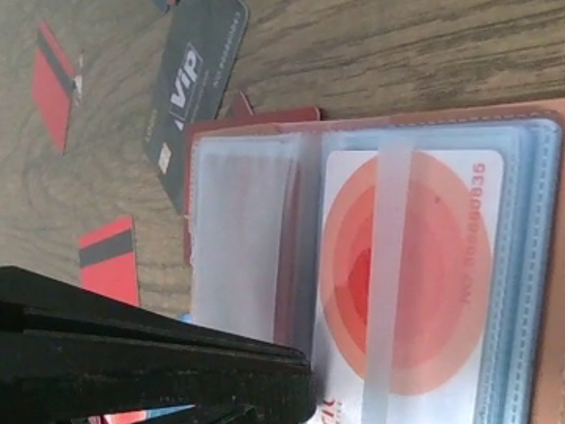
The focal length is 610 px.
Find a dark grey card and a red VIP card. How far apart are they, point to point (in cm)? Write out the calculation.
Dark grey card: at (209, 18), depth ~ 21.7 cm
Red VIP card: at (52, 66), depth ~ 37.7 cm
Gap across the image ~ 14.4 cm
Depth gap = 37.7 - 21.7 = 16.0 cm
Distance = sqrt(gap across the image**2 + depth gap**2) = sqrt(14.4**2 + 16.0**2) = 21.5 cm
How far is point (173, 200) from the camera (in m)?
0.250
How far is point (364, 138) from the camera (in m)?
0.143
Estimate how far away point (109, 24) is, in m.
0.296
